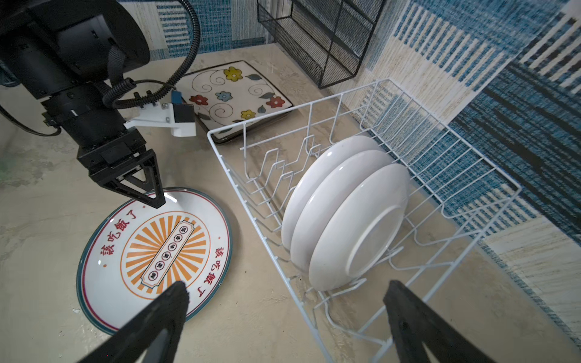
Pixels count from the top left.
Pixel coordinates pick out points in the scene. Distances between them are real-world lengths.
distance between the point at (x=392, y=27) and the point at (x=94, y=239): 66.1 cm
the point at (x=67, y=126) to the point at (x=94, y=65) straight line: 7.4 cm
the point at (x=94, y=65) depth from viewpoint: 20.3 cm
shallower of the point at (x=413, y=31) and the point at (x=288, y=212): the point at (x=288, y=212)
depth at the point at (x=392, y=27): 45.1 cm
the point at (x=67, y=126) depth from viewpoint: 22.4 cm
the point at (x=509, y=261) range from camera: 41.6 cm
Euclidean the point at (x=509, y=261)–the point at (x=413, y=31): 48.3 cm
